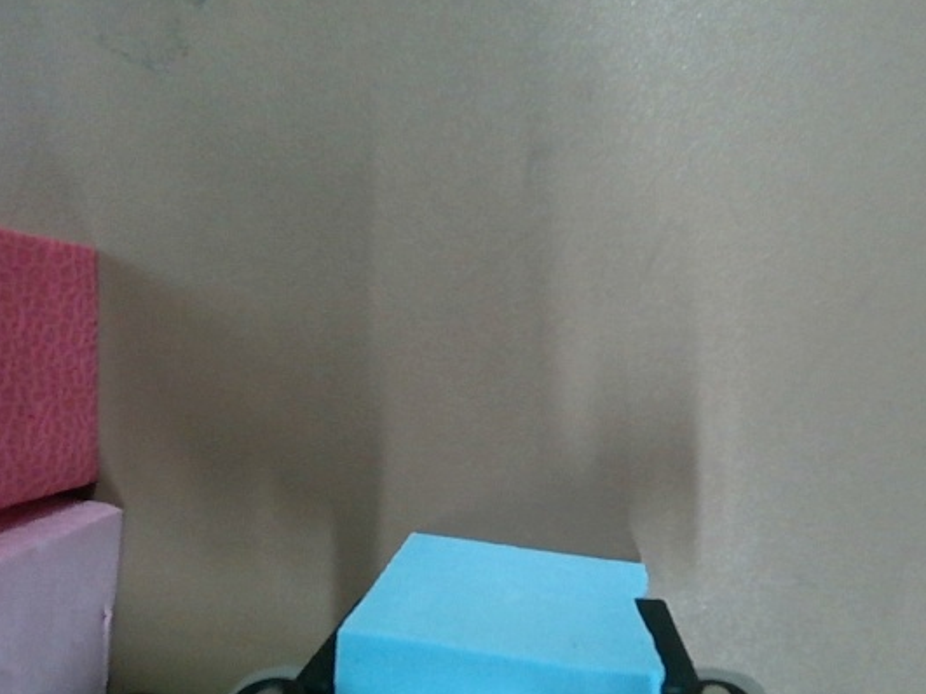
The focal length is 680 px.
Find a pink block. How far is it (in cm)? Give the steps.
Position in the image: (42, 279)
Edges: (43, 239), (43, 496)
Span in the image = 496 - 239 = 257 px
Real span ≈ 5.8 cm
Depth = focal length * real span / span in the image = 680 * 5.8 / 257 = 15.3 cm
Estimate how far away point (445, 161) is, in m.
0.166
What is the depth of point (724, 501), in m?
0.174
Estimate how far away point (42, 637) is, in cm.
14.9
